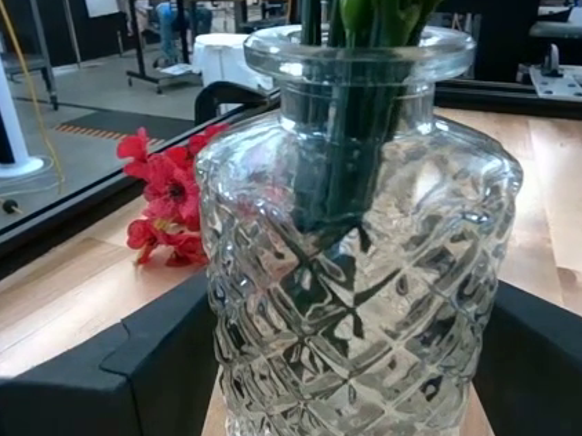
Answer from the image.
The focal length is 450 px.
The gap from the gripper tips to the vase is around 2 inches.
